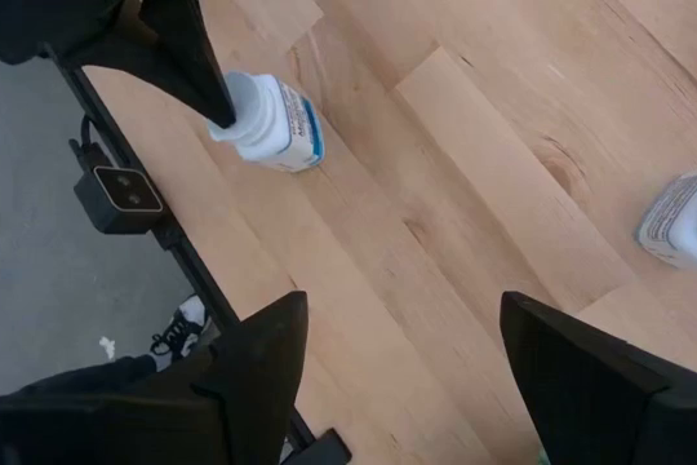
1. 12 cm wide hole, the small black box pass or not
Yes.
2. How far off is the small black box at (116, 194) from the white-capped bottle at (274, 134)? Use cm.
Going straight from the white-capped bottle at (274, 134) to the small black box at (116, 194) covers 15.0 cm.
3. The small black box vs the white-capped bottle at (274, 134), which is nearer the lens?
Comparing the small black box and the white-capped bottle at (274, 134), the smaller distance from the camera belongs to the white-capped bottle.
